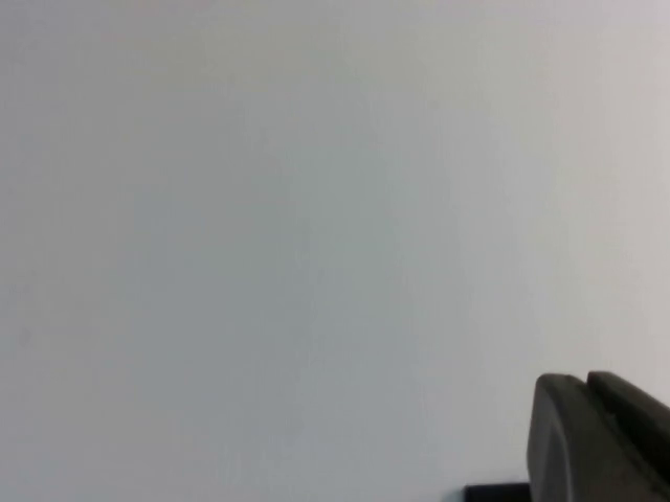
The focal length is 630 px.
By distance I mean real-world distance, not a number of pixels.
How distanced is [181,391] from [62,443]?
0.102m

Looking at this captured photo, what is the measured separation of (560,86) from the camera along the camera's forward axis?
1.756 feet

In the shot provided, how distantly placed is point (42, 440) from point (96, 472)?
1.96 inches

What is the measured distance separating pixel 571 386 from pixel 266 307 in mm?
432

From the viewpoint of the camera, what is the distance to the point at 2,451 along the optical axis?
1.680 feet

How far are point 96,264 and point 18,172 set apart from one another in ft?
0.311

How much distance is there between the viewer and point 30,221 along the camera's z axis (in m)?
0.512

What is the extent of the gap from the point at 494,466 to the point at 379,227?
8.89 inches

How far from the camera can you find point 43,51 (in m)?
0.509

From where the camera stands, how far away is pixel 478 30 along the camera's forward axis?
0.529 m

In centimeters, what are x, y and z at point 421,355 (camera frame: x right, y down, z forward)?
(7.1, 8.3, 53.7)

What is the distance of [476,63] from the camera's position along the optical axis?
0.530m

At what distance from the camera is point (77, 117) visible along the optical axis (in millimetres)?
513

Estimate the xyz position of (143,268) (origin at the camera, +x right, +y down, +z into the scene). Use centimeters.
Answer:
(-15.7, 0.9, 51.9)

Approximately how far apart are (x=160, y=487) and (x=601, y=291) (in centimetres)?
40.2

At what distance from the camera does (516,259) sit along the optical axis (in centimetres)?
54.0

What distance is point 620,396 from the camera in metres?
0.101

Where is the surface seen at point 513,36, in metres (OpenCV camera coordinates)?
(0.146, -0.183, 0.531)
